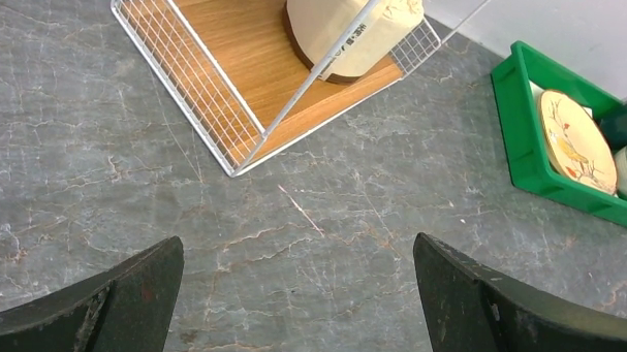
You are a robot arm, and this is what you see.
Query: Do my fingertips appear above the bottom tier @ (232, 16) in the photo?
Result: No.
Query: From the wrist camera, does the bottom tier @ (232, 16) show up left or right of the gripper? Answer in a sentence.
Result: For the bottom tier @ (232, 16), it's left.
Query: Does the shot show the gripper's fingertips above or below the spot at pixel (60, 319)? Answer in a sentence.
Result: In the shot, the gripper's fingertips are above the spot at pixel (60, 319).
